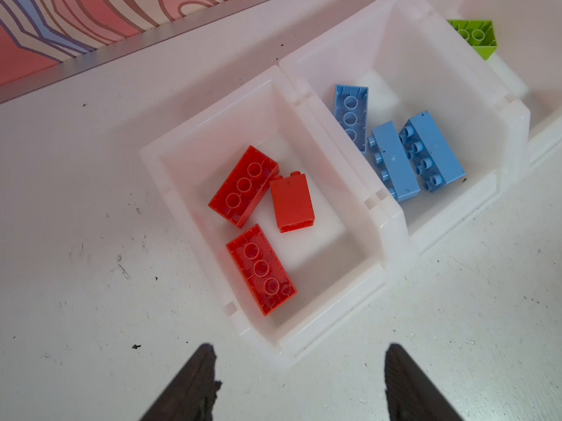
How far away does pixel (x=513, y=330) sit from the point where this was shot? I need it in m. 0.252 m
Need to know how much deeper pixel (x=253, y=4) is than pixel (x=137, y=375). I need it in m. 0.086 m
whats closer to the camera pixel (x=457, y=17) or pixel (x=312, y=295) Pixel (x=312, y=295)
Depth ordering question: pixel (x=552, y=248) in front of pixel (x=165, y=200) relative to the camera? No
